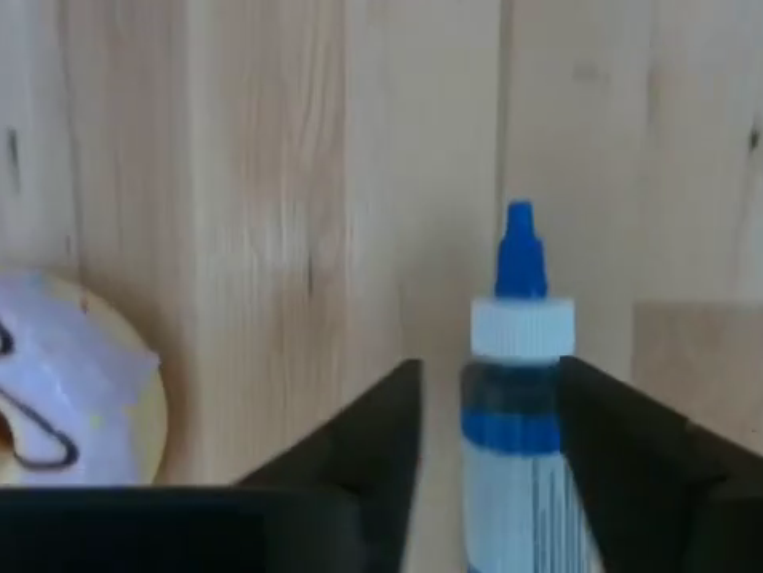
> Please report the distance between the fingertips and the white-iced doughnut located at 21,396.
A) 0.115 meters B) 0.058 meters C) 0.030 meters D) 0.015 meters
A
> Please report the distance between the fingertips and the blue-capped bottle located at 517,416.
0.016 meters
